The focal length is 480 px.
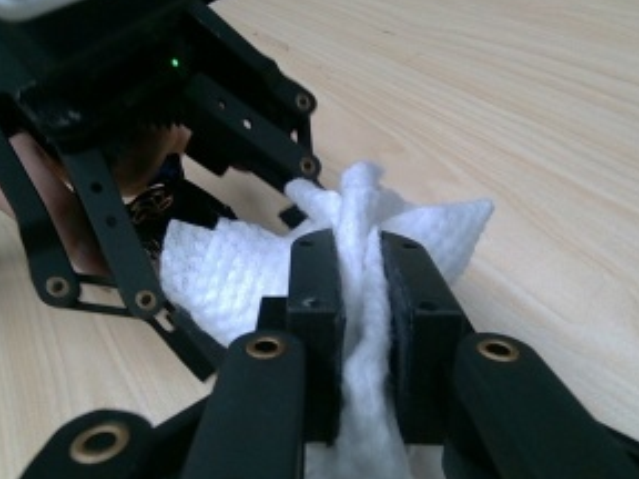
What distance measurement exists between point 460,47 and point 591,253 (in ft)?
0.608

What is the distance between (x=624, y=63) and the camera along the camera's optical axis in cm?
26.8

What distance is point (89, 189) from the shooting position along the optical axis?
0.130m

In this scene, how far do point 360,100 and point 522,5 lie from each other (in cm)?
14.3

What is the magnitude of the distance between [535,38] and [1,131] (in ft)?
0.991

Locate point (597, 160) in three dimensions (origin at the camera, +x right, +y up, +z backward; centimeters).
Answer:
(12.8, 3.6, -22.5)

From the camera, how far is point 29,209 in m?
0.123

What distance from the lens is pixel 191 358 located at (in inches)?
5.79

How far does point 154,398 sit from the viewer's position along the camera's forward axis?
193 millimetres

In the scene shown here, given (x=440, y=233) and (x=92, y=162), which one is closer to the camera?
(x=440, y=233)

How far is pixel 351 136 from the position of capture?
0.923 feet

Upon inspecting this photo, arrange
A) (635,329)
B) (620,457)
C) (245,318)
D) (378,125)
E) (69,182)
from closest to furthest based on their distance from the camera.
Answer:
(620,457)
(245,318)
(69,182)
(635,329)
(378,125)

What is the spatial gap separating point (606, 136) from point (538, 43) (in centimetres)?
10.0

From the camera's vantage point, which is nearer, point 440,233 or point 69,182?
point 440,233

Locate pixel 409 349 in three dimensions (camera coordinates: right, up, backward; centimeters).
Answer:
(1.4, -1.7, -7.4)

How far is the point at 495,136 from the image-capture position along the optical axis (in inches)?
9.94

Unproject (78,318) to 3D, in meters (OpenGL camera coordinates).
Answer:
(-0.118, -0.039, -0.233)

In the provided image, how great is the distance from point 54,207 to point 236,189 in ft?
0.449

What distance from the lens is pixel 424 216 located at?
0.110 m

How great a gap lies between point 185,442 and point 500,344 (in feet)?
0.150

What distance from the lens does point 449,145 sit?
0.841ft

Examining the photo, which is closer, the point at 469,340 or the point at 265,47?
the point at 469,340

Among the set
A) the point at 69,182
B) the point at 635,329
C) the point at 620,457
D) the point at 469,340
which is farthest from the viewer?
the point at 635,329
